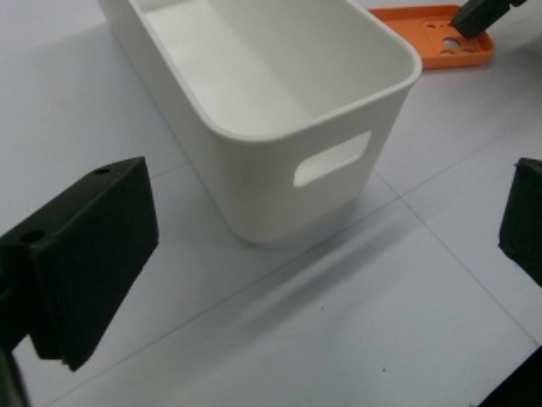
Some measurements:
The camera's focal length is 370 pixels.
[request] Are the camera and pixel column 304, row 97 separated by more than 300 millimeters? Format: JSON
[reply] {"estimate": false}
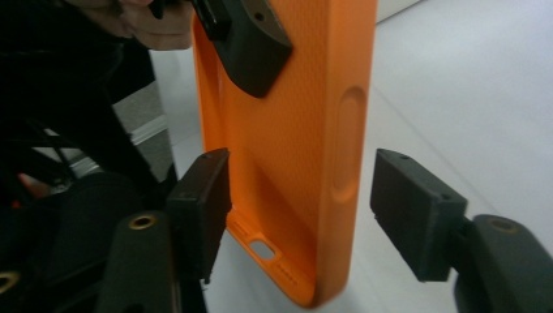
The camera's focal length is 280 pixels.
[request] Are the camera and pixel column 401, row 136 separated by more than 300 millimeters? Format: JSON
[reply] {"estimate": false}
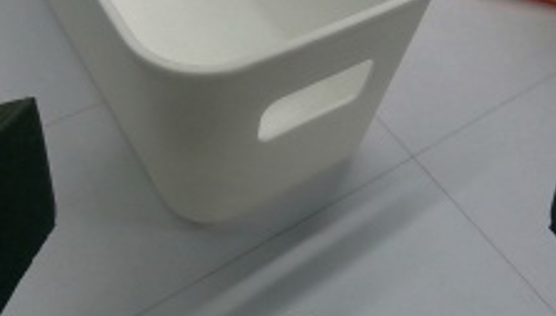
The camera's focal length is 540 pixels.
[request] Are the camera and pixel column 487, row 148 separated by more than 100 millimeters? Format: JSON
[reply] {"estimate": true}
